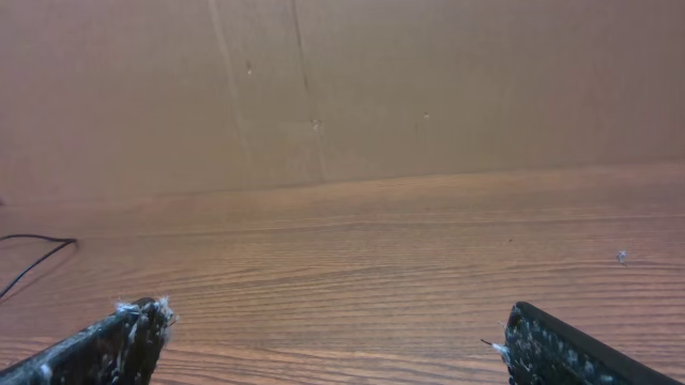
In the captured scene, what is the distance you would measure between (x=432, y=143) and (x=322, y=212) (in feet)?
0.741

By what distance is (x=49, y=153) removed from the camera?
0.750 m

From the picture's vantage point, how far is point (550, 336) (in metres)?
0.077

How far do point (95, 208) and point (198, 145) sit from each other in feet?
0.930

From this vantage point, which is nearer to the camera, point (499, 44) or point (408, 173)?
point (499, 44)

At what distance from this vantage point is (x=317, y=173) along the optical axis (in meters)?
0.661

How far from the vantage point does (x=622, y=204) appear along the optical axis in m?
0.447

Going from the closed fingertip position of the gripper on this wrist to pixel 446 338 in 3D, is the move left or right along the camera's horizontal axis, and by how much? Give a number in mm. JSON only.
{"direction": "right", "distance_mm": 95}

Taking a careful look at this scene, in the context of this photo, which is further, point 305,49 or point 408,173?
point 408,173

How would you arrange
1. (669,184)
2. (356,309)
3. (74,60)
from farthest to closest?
(74,60) > (669,184) > (356,309)

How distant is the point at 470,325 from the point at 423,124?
366 millimetres

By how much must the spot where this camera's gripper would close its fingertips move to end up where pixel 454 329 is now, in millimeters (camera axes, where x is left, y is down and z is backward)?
(-104, 91, -217)

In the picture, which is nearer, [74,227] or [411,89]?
[411,89]

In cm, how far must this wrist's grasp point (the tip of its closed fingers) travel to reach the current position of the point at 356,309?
27.4

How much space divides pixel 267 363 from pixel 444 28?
51.0 centimetres

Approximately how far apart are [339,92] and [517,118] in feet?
0.967

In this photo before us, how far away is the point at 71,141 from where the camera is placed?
72.6 cm

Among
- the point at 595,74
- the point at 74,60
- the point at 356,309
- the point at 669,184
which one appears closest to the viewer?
the point at 356,309

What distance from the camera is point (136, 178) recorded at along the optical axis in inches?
28.98

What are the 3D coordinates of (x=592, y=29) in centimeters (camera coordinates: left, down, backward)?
(-36.5, -23.3, -49.5)

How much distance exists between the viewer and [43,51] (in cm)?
65.0

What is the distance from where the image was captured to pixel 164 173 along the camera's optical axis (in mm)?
720

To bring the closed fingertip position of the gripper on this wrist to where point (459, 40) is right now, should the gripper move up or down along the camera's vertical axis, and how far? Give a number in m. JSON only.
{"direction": "up", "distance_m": 0.267}

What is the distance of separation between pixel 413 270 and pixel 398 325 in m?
0.084

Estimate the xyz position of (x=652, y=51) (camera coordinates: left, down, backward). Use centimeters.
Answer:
(-44.9, -20.0, -49.4)

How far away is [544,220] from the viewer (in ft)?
1.450

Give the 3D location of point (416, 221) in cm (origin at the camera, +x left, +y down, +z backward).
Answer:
(-10.9, 4.4, -49.0)
